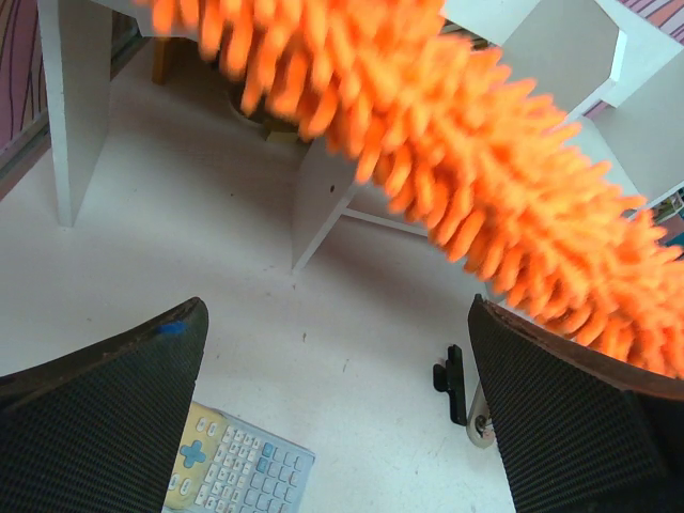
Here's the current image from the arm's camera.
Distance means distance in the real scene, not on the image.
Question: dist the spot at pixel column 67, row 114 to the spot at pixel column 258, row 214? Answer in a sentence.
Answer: The spot at pixel column 67, row 114 and the spot at pixel column 258, row 214 are 24.4cm apart.

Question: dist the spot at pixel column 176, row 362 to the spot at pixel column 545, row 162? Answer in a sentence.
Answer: The spot at pixel column 176, row 362 and the spot at pixel column 545, row 162 are 16.7cm apart.

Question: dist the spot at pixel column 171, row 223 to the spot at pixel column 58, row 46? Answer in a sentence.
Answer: The spot at pixel column 171, row 223 and the spot at pixel column 58, row 46 are 22.5cm apart.

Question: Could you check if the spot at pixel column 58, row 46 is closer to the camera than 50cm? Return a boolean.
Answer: true

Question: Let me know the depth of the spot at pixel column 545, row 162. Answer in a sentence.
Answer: The camera sees the spot at pixel column 545, row 162 at a depth of 18.3cm.

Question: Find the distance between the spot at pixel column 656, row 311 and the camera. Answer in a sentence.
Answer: The camera is separated from the spot at pixel column 656, row 311 by 19.7cm.

